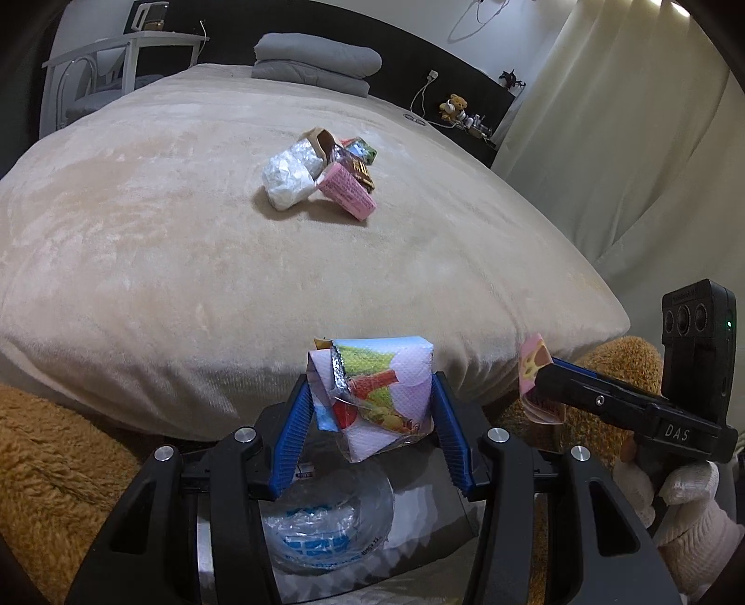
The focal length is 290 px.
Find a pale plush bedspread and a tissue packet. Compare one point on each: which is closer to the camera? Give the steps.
Pale plush bedspread: at (164, 301), depth ≈ 15.7 cm
Tissue packet: at (371, 387), depth ≈ 10.0 cm
Depths: 10.0 < 15.7
Closer to the camera: tissue packet
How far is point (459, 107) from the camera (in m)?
1.709
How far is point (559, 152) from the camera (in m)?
1.311
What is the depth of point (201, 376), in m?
0.162
